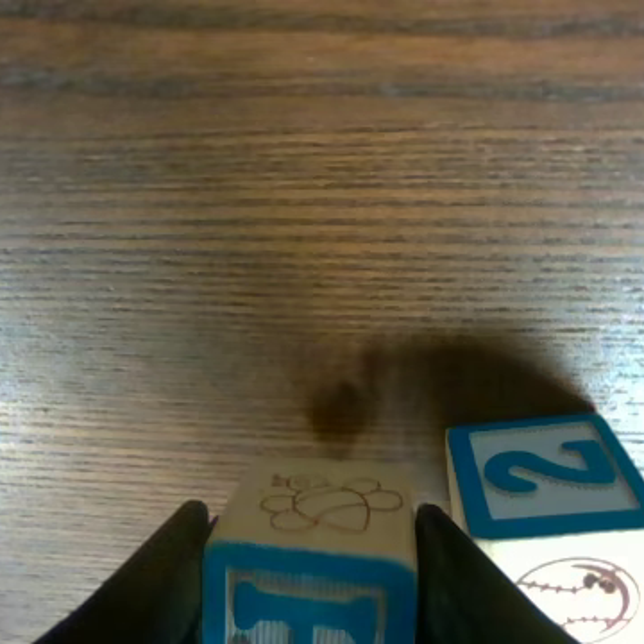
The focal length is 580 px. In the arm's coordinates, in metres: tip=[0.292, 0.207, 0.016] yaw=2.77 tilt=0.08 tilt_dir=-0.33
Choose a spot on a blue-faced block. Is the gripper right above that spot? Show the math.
Blue-faced block: at (310, 548)
Where the gripper would land: (306, 532)
Gap right in the image ≈ 0.002 m
Gap up in the image ≈ 0.012 m (as if seen from straight overhead; perspective puts the point's pixel below the landing spot)
Image right, in the arm's axes = (cos(yaw), sin(yaw)) = (cos(2.77), sin(2.77)) = (-0.932, 0.363)
Image up, in the arm's axes = (-sin(yaw), cos(yaw)) = (-0.363, -0.932)
Move = gap right · image right + gap up · image up = 0.002 · (-0.932, 0.363) + 0.012 · (-0.363, -0.932) = (-0.006, -0.010) m
New position = tip + move = (0.292, 0.207) + (-0.006, -0.010) = (0.286, 0.197) m
Length of the move = √((-0.006)² + (-0.010)²) = 0.012 m
Lined up (within 0.02 m)? 0.012 < 0.02, so yes
